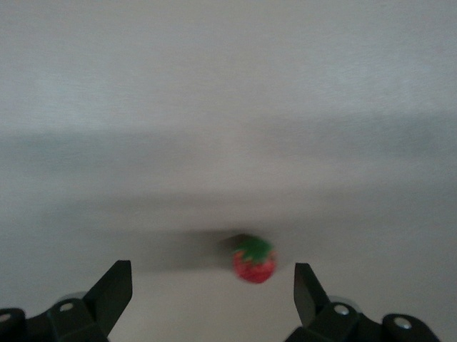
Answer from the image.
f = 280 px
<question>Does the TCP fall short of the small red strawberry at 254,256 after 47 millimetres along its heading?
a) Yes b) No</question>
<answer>b</answer>
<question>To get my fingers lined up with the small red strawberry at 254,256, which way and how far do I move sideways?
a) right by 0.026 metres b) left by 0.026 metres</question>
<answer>a</answer>
